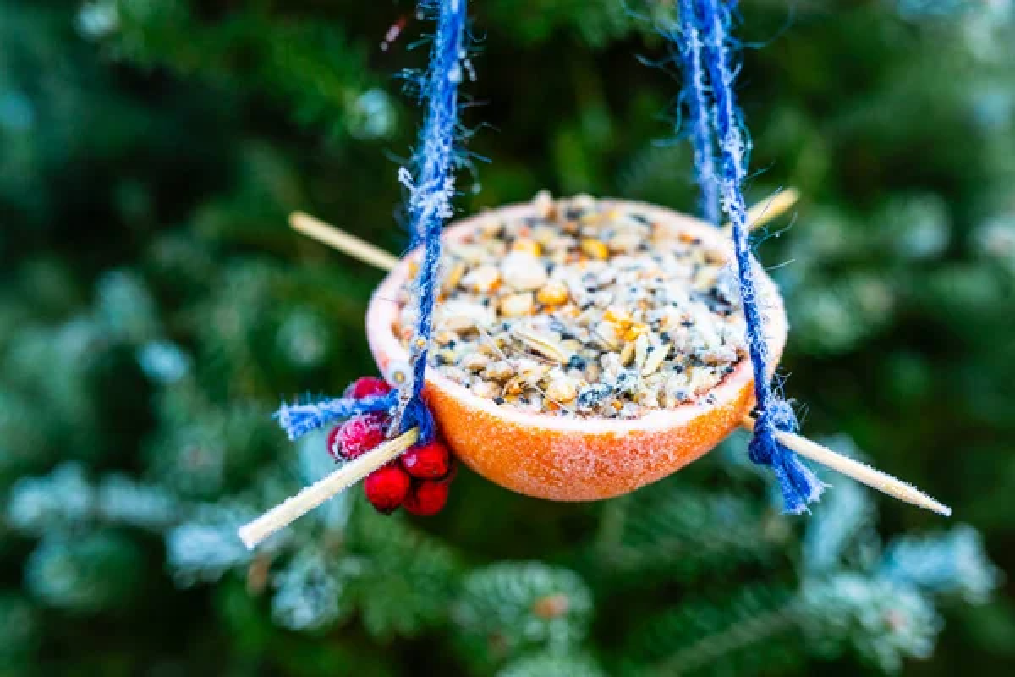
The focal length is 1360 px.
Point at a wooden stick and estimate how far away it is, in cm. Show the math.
Pixel: (792, 442)
Opposite edges: (295, 214), (949, 508)
Size in pixels = √((949 - 295)² + (508 - 214)²) = 717 px
Physical size ≈ 13.1 cm
Distance = focal length × physical size / size in pixels = 1360 × 13.1 / 717 = 24.8 cm
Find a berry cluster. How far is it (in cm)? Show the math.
Pixel: (400, 474)
Opposite edges: (345, 391), (438, 511)
Size in pixels = √((438 - 345)² + (511 - 391)²) = 152 px
Physical size ≈ 2.9 cm
Distance = focal length × physical size / size in pixels = 1360 × 2.9 / 152 = 25.9 cm
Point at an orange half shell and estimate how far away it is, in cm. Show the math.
Pixel: (577, 440)
Opposite edges: (381, 369), (753, 400)
Size in pixels = √((753 - 381)² + (400 - 369)²) = 373 px
Physical size ≈ 7.0 cm
Distance = focal length × physical size / size in pixels = 1360 × 7.0 / 373 = 25.5 cm
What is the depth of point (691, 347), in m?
0.27
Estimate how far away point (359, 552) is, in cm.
37.0
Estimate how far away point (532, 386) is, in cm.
26.2
